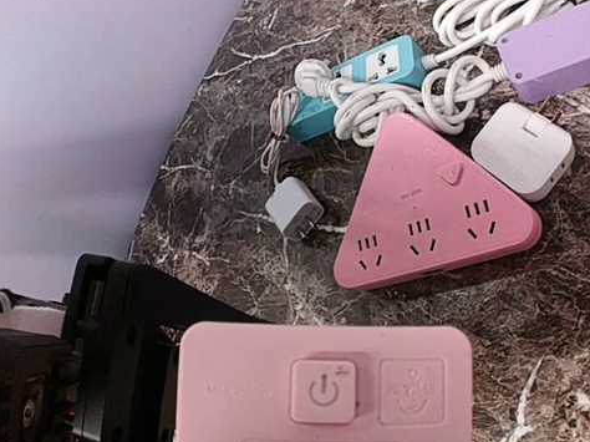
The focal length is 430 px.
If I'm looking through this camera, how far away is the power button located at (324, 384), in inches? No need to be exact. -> 3 in.
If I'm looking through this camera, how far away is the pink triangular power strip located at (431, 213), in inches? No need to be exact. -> 11 in.
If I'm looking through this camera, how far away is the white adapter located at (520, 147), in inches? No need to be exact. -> 10 in.
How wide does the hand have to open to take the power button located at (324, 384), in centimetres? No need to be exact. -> 1 cm.
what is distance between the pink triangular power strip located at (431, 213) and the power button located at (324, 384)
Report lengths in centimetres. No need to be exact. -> 22 cm.
